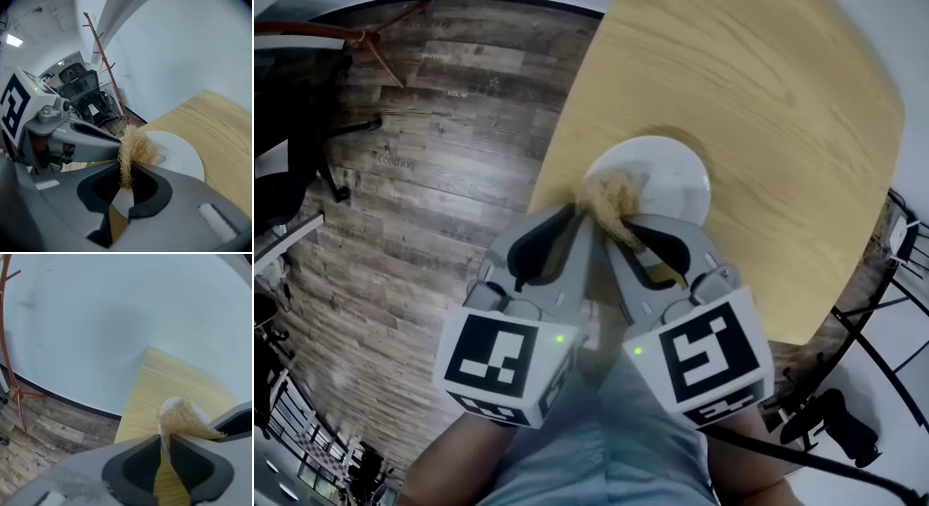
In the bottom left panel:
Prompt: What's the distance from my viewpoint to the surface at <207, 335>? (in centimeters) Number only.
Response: 36.7

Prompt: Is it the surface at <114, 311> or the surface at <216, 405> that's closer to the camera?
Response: surface at <216, 405>

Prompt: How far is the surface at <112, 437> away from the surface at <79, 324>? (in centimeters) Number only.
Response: 79.4

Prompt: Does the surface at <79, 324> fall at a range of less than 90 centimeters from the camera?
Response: Yep

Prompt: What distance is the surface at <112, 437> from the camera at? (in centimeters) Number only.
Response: 78.2

